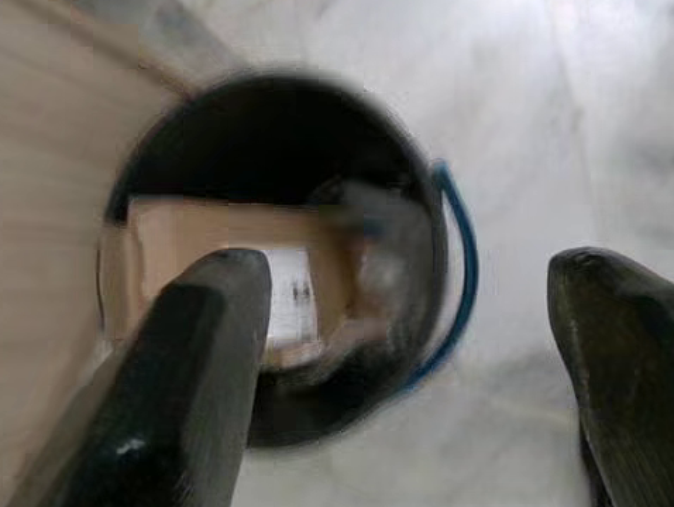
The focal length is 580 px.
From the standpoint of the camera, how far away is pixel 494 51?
2.155ft

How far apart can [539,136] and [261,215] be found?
325 millimetres

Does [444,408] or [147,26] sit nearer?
[444,408]

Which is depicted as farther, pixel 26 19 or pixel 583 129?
pixel 583 129

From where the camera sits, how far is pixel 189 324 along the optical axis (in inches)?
2.73

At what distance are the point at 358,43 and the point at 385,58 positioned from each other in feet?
0.139

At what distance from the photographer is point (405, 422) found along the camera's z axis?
659mm

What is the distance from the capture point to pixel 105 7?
2.736 ft

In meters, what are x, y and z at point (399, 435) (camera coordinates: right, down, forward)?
(0.072, 0.207, 0.660)

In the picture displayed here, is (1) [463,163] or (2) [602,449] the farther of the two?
(1) [463,163]

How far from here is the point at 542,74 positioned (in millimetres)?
639

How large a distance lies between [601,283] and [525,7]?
66.5 cm

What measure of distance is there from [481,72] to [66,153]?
47.1 cm

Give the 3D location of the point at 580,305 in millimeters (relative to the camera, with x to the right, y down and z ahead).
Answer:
(38, 8, 87)

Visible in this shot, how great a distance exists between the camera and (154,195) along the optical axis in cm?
53.4

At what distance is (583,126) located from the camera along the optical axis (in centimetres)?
62.3

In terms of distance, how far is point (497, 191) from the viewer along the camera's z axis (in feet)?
2.115
